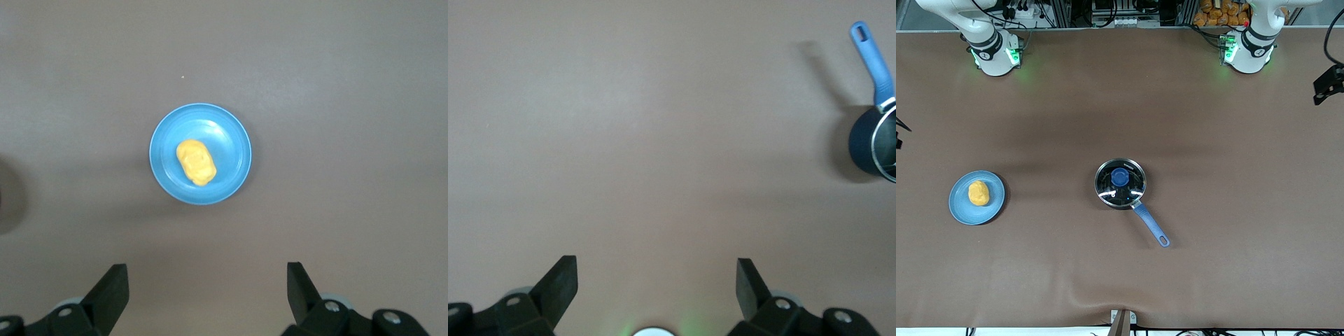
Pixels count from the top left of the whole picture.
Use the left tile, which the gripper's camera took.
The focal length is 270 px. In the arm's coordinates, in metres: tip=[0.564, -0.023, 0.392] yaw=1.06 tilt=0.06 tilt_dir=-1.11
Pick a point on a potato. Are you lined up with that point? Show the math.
Potato: pixel (194, 162)
Going straight down, the gripper lands at: (224, 167)
Error right in the image ≈ -0.055 m
Error up in the image ≈ 0.016 m
Image right, in the arm's axes = (cos(yaw), sin(yaw)) = (cos(1.06), sin(1.06)) = (0.489, 0.872)
Image up, in the arm's axes = (-sin(yaw), cos(yaw)) = (-0.872, 0.489)
Move = error right · image right + error up · image up = -0.055 · (0.489, 0.872) + 0.016 · (-0.872, 0.489) = (-0.041, -0.040) m
New position = tip + move = (0.564, -0.023) + (-0.041, -0.040) = (0.523, -0.063) m
Distance to move = √((-0.041)² + (-0.040)²) = 0.057 m
Lined up (within 0.02 m)? 0.057 ≥ 0.02, so no
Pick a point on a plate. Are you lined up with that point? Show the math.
Plate: pixel (227, 150)
Going straight down, the gripper lands at: (224, 167)
Error right in the image ≈ 0.006 m
Error up in the image ≈ 0.033 m
Image right, in the arm's axes = (cos(yaw), sin(yaw)) = (cos(1.06), sin(1.06)) = (0.489, 0.872)
Image up, in the arm's axes = (-sin(yaw), cos(yaw)) = (-0.872, 0.489)
Move = error right · image right + error up · image up = 0.006 · (0.489, 0.872) + 0.033 · (-0.872, 0.489) = (-0.026, 0.021) m
New position = tip + move = (0.564, -0.023) + (-0.026, 0.021) = (0.538, -0.002) m
Distance to move = √((-0.026)² + 0.021²) = 0.033 m
Lined up (within 0.02 m)? 0.033 ≥ 0.02, so no
